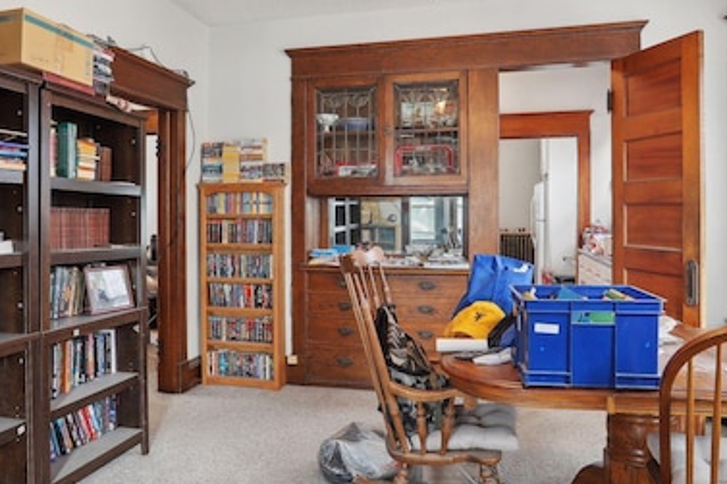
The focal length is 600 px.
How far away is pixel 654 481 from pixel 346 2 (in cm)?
337

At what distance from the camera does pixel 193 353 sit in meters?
4.28

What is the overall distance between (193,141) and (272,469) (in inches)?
97.3

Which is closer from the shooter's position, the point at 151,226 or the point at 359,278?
the point at 359,278

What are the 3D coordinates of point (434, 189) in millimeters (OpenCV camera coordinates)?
(486, -365, 4159)

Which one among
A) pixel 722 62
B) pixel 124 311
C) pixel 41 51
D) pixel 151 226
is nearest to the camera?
pixel 41 51

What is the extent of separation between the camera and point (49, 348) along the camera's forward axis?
7.61 feet

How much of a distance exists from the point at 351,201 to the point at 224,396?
5.52 feet

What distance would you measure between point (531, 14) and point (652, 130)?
114cm

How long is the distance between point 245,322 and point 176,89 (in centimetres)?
169

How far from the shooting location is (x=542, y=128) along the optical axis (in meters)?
6.08

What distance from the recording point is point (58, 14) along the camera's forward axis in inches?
114

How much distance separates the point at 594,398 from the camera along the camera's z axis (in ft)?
5.78

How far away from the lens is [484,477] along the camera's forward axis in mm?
2155

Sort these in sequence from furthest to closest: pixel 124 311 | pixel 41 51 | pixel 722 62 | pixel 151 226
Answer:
pixel 151 226, pixel 722 62, pixel 124 311, pixel 41 51

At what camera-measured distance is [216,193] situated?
4264 mm

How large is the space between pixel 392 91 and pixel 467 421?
2569 millimetres

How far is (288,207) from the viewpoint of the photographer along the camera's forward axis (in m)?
4.34

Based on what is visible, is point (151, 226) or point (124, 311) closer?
point (124, 311)

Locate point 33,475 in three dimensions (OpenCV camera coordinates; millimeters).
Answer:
(-1265, 891, 2257)

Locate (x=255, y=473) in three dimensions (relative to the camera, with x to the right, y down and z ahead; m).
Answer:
(-0.51, 1.07, 2.79)

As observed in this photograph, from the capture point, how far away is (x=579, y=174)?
6.40 meters

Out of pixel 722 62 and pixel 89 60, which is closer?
pixel 89 60
